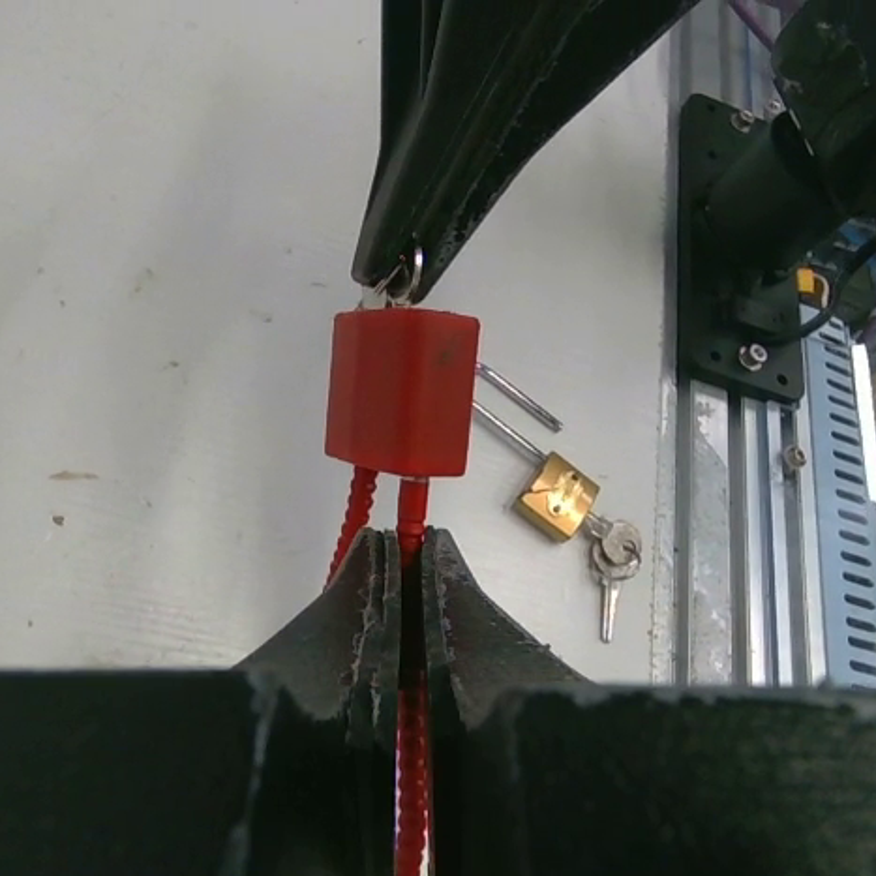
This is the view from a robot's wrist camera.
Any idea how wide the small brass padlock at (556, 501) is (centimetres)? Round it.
3cm.
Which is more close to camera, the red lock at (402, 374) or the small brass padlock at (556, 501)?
The red lock.
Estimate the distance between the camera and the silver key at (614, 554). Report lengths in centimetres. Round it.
30cm.
